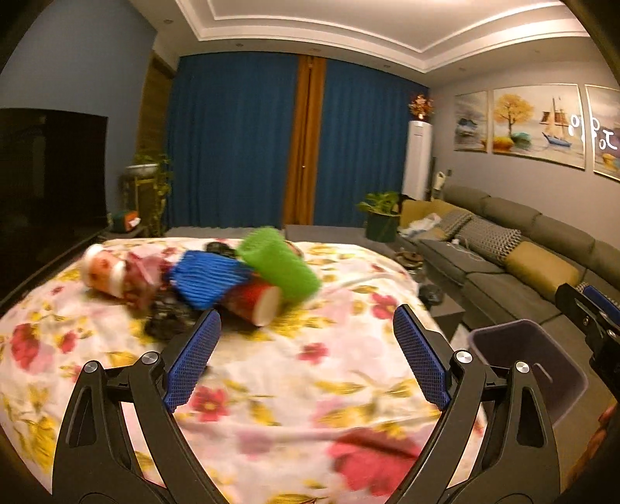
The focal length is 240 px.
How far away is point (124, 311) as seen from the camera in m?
0.244

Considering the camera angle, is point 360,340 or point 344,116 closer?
point 360,340

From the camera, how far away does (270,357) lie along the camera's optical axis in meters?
0.215

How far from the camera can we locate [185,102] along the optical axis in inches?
92.59

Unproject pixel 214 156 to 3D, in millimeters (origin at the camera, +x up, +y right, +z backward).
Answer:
(1157, -1188, -2687)

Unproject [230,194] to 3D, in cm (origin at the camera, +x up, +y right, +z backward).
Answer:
(68.3, -100.0, -288.9)

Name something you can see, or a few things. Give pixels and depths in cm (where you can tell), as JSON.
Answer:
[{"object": "red paper cup", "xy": [255, 304], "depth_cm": 24.4}, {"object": "green foam net", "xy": [279, 264]}, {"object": "bin", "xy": [531, 363]}, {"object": "dark TV", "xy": [50, 171]}, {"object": "blue foam net", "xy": [205, 277]}, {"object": "floral cloth", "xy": [294, 392], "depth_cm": 17.6}]

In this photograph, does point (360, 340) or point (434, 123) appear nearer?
point (360, 340)

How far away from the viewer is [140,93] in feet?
5.016

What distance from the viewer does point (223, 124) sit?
2573 mm

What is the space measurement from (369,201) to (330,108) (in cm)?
208.6

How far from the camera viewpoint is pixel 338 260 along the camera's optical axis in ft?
1.421

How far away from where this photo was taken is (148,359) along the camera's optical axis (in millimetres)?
62

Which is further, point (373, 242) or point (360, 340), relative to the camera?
point (373, 242)

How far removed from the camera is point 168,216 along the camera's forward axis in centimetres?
280.3

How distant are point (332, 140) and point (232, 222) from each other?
1.703m

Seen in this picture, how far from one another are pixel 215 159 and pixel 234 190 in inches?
19.01

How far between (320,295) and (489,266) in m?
1.729
